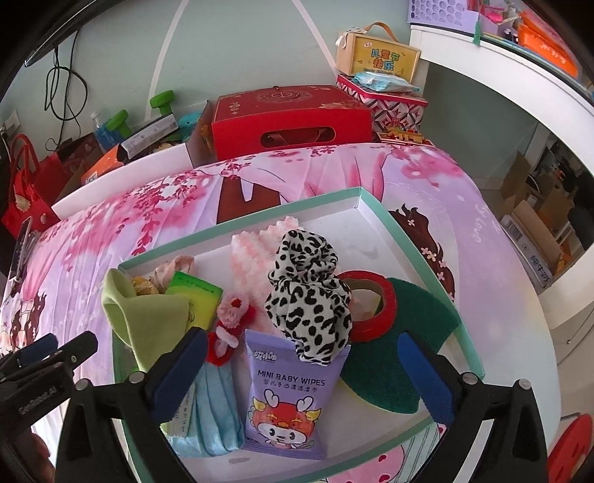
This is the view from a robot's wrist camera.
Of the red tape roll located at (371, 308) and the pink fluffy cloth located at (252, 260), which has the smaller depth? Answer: the red tape roll
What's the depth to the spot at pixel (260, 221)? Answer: about 231 mm
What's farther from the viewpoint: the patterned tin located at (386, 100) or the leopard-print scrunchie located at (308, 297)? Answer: the patterned tin
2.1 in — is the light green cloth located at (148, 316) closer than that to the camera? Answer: no
